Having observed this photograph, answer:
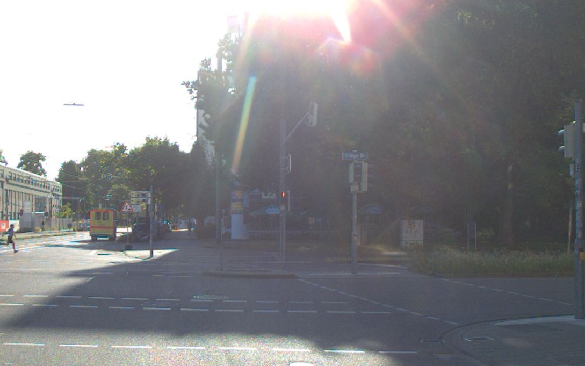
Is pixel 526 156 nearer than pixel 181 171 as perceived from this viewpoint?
Yes

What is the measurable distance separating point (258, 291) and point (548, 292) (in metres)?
6.63

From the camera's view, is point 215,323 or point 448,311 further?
point 448,311

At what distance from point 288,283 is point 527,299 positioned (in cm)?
605

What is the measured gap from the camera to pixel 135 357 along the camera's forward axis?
10.2m

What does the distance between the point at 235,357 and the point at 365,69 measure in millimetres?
34906

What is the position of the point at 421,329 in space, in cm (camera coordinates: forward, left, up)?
(1389, -203, -222)

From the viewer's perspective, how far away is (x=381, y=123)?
4350 centimetres

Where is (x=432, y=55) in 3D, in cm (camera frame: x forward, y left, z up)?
(4280, -670, 584)

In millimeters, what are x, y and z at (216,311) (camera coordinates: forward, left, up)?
(15784, 1390, -2256)

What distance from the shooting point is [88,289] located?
19.7 metres

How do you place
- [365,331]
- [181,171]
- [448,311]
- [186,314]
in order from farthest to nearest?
[181,171]
[448,311]
[186,314]
[365,331]

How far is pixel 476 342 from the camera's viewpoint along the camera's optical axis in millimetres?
12324

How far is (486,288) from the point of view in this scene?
21.1 m

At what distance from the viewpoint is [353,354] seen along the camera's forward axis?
36.4 ft

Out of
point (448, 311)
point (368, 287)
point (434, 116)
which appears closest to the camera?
point (448, 311)

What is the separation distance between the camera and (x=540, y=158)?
44187 millimetres

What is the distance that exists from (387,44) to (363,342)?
3203 centimetres

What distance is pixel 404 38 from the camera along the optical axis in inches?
1682

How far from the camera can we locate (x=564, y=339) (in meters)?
12.1

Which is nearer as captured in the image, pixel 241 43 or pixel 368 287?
pixel 368 287

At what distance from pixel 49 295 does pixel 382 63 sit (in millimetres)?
28746

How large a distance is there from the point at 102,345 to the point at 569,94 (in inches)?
1493
